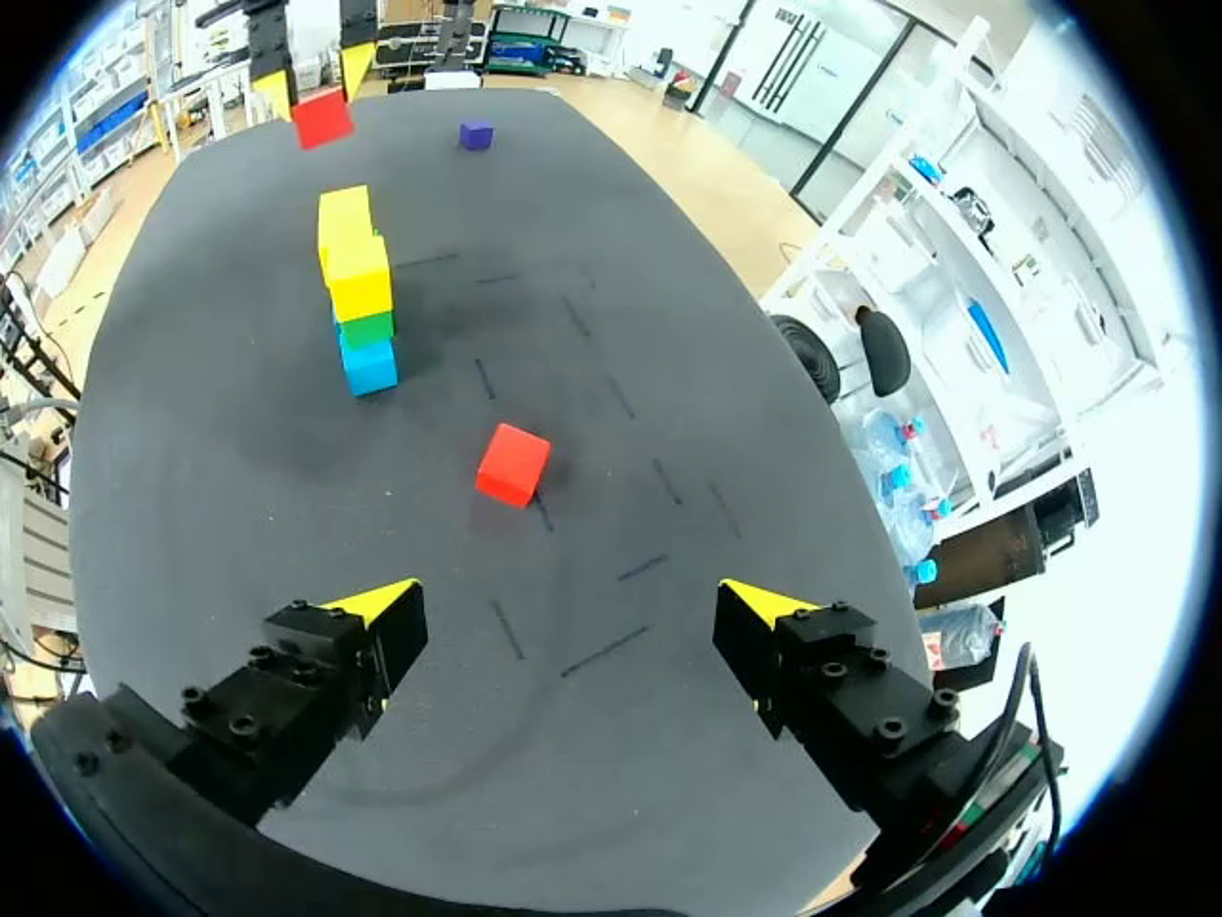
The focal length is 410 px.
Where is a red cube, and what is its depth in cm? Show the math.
Position in the image: (510, 469)
Edge pixels: (486, 454), (539, 477)
Size in pixels = √((539 − 486)² + (477 − 454)²) = 58 px
Real size ≈ 2.9 cm
Distance = focal length × real size ÷ size in pixels = 410 × 2.9 ÷ 58 = 20.5 cm
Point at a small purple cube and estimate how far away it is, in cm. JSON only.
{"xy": [478, 132], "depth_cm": 35.3}
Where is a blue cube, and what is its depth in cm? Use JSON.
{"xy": [371, 371], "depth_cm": 20.9}
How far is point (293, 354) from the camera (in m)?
0.217
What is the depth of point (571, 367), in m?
0.274
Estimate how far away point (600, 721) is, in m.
0.184
